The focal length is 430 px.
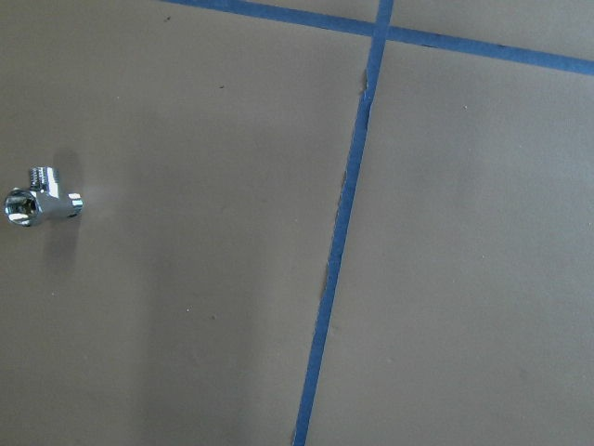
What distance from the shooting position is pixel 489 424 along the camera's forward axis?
0.33 metres

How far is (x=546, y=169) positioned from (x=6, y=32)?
422 millimetres

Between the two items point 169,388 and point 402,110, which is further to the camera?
point 169,388

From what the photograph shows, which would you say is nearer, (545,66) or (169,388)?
(545,66)

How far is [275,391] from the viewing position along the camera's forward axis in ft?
1.11

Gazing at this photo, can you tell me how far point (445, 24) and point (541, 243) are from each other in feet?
0.58

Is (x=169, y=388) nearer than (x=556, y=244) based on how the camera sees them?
No

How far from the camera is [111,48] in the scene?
32.6cm

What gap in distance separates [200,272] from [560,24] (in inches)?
12.72

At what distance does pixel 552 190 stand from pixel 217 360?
0.29 m

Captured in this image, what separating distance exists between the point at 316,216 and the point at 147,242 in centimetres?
13.4

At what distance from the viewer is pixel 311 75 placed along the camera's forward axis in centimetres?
32.0

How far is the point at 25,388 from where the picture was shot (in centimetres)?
35.0

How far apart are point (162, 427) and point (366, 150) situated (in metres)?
0.27

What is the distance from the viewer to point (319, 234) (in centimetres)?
32.9

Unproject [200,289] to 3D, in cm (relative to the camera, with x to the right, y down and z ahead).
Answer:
(-7.6, 5.3, 33.6)

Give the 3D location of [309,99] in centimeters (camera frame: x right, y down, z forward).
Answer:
(0.8, -9.1, 32.1)

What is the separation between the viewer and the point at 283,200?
0.33 m

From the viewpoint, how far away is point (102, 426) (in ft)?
1.14

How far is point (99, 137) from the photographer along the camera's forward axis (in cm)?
33.1

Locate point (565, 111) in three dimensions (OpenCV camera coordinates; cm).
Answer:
(19.6, -8.1, 31.3)
